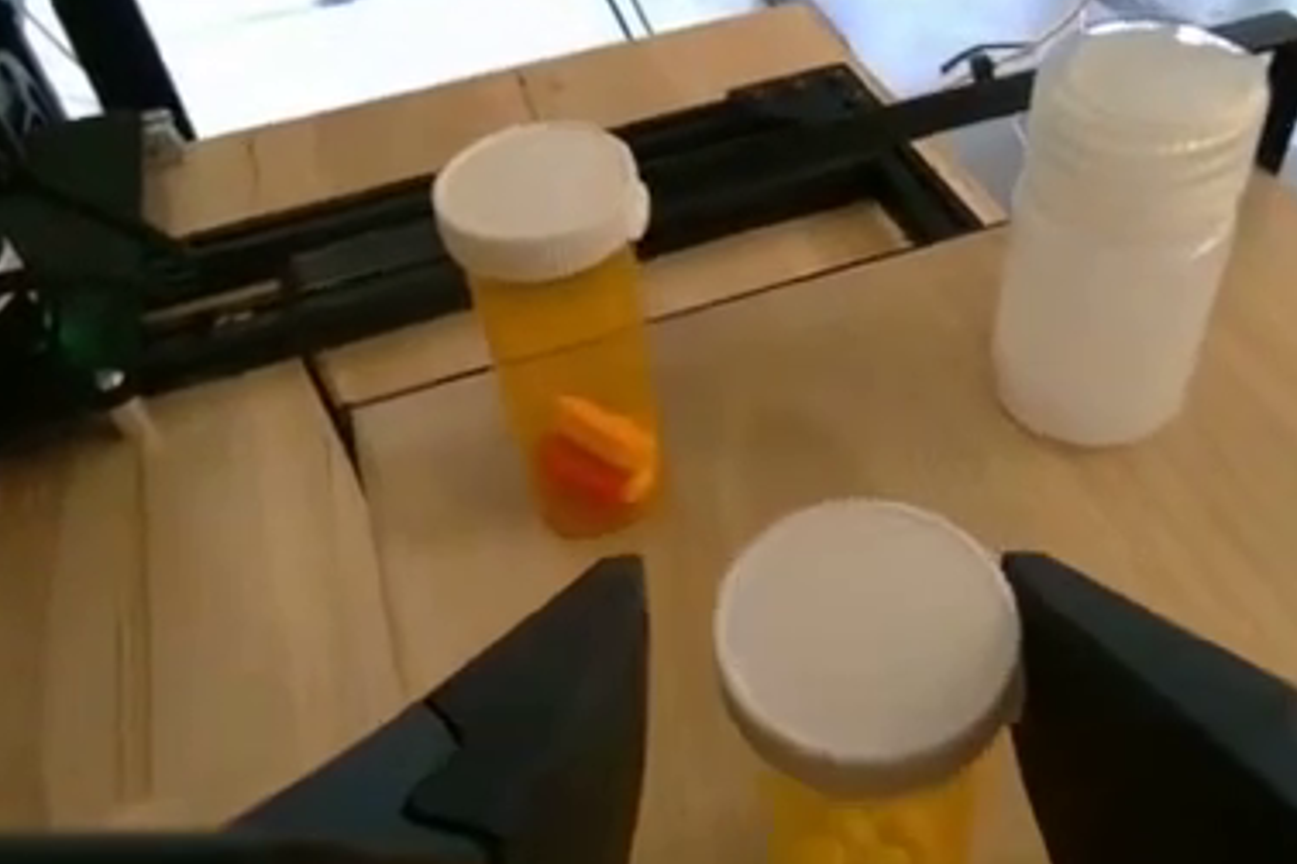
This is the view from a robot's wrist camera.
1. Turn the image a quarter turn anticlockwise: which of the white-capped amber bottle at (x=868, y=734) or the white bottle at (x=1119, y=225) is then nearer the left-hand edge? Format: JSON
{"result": "the white bottle"}
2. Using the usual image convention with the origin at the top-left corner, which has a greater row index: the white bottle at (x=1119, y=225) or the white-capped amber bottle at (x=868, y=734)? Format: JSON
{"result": "the white-capped amber bottle"}
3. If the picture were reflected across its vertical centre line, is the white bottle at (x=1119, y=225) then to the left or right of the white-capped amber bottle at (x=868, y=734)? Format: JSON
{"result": "left"}
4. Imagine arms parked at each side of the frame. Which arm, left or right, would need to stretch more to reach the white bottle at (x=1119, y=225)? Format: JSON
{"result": "left"}
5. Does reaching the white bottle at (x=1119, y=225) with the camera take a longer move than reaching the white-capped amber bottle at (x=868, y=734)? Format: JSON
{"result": "yes"}
